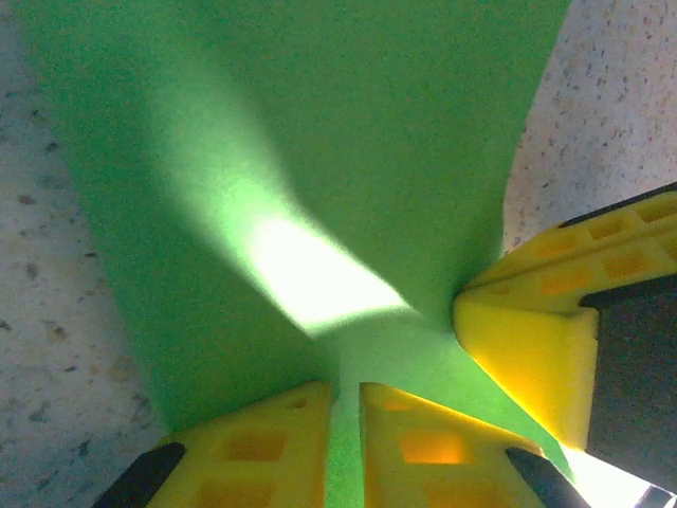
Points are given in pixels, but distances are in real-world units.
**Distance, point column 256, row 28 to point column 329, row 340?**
6.0 cm.

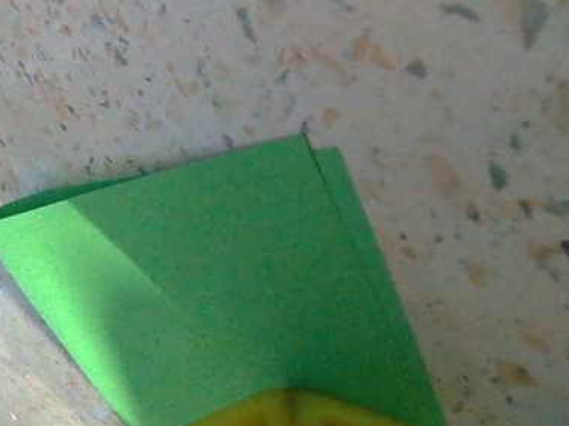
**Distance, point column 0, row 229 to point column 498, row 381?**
11.9 cm.

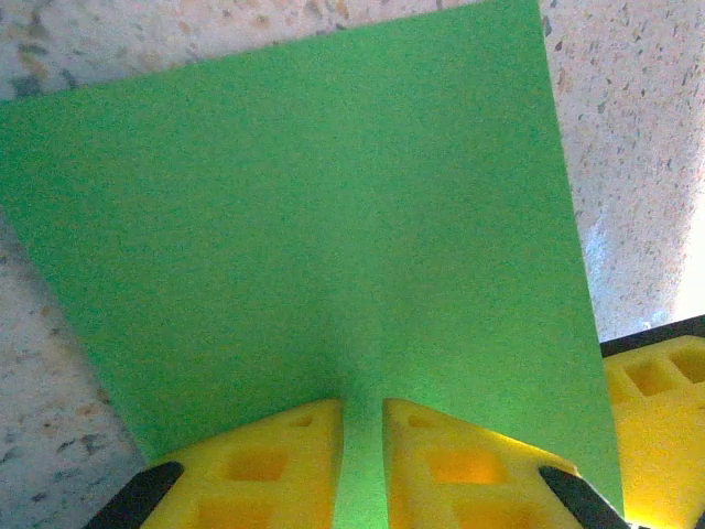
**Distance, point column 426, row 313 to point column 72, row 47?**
7.8 cm.

